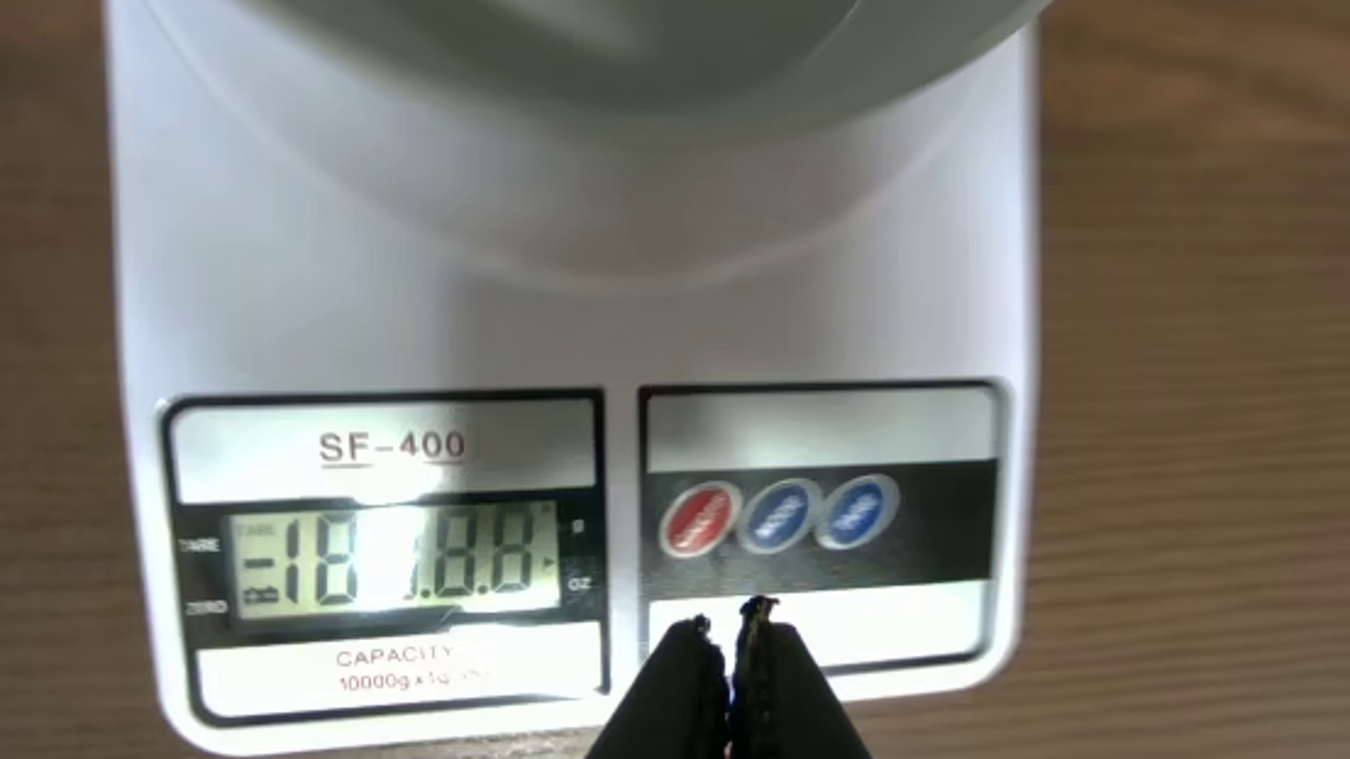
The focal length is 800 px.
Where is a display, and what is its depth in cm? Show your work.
Location: (325, 562)
Endpoints: (236, 566), (558, 555)
Apparent span = sqrt((558 - 236)^2 + (566 - 555)^2) = 322 px
Physical span: about 5.1 cm
Depth = focal length * physical span / apparent span = 800 * 5.1 / 322 = 12.7 cm
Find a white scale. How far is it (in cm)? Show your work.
Location: (565, 389)
Endpoints: (123, 353), (1036, 353)
Apparent span = 1036 - 123 = 913 px
Physical span: about 15.2 cm
Depth = focal length * physical span / apparent span = 800 * 15.2 / 913 = 13.3 cm
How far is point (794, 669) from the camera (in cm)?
8.1
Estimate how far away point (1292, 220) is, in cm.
18.2
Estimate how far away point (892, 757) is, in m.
0.167
